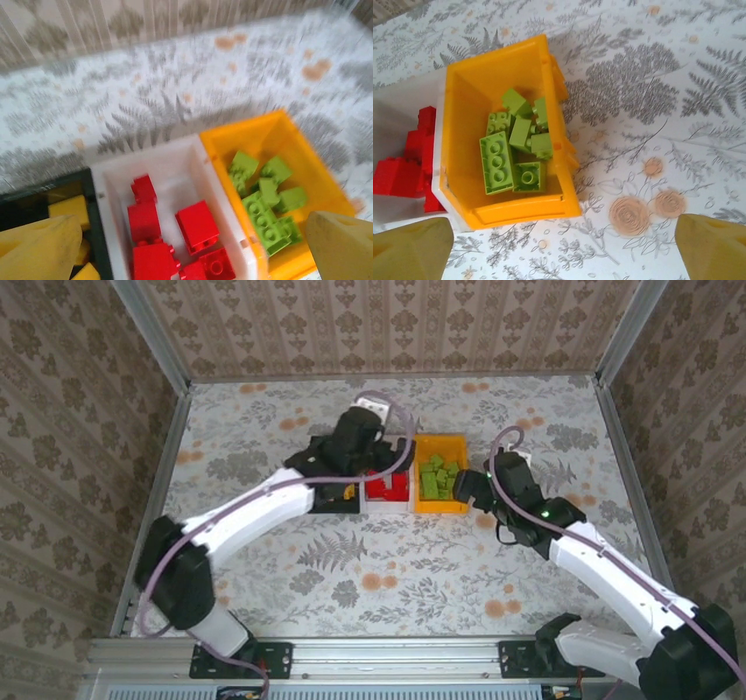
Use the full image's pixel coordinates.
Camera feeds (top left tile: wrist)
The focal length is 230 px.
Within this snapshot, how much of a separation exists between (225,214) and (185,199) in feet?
0.29

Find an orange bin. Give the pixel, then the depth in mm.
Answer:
(280, 134), 294 mm

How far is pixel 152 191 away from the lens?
0.27 metres

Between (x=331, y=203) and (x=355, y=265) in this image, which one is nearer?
(x=355, y=265)

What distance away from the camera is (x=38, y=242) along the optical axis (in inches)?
2.76

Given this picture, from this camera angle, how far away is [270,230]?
0.25m

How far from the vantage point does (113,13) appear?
0.41m

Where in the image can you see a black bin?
[96, 233]

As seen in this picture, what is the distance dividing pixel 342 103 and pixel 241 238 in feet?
1.11

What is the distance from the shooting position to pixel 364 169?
34.3cm

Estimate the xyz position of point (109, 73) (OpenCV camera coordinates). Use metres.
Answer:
(-0.139, -0.119, 0.400)

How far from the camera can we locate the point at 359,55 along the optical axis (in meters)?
0.47

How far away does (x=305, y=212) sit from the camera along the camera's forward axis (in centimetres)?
29.0

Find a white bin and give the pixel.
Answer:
[174, 163]

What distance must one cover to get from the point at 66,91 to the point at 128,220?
242 millimetres

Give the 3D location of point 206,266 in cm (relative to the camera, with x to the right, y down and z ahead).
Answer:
(1.9, 13.4, 23.9)

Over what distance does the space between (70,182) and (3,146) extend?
176 mm

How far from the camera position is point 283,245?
0.823ft

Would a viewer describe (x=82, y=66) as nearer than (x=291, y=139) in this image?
No

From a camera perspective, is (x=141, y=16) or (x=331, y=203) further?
(x=141, y=16)
